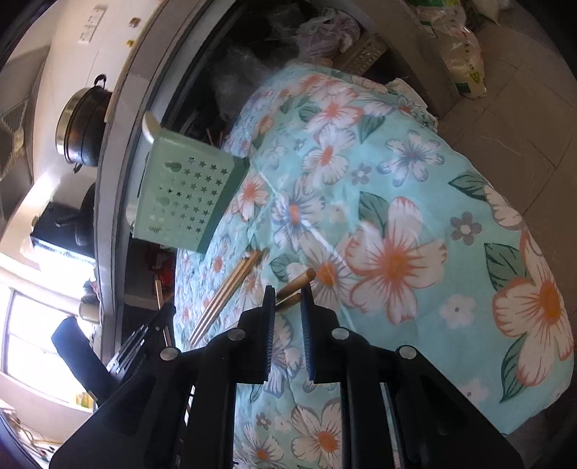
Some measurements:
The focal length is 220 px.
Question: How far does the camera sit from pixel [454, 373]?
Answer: ~2.7 inches

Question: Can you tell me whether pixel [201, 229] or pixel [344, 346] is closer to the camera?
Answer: pixel [344, 346]

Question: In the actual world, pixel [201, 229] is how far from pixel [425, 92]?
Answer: ~27.0 inches

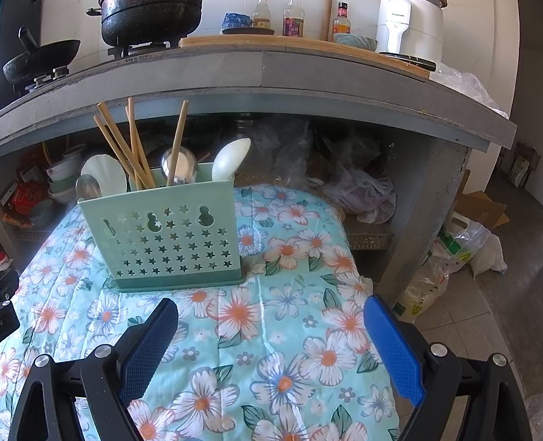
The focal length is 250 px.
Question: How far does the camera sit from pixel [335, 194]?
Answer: ~25.7 inches

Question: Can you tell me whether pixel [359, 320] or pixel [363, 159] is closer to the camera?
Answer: pixel [359, 320]

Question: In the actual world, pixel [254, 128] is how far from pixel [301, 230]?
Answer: ~13.5 inches

